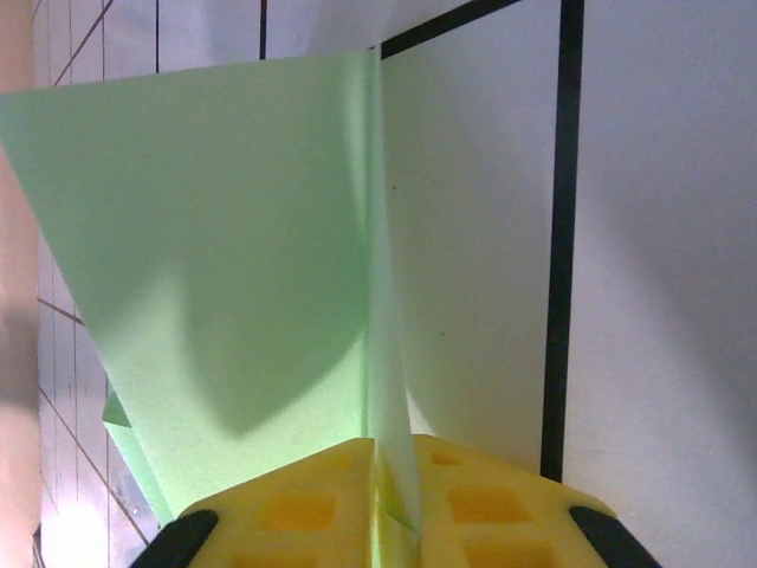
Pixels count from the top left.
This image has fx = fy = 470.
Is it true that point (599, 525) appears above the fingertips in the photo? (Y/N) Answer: N
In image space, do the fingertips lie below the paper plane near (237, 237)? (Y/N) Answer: Y
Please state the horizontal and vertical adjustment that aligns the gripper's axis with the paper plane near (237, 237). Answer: 3.3 cm left and 3.7 cm up
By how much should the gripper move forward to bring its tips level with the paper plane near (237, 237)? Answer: 2.9 cm
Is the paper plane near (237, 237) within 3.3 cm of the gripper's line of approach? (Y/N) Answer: N
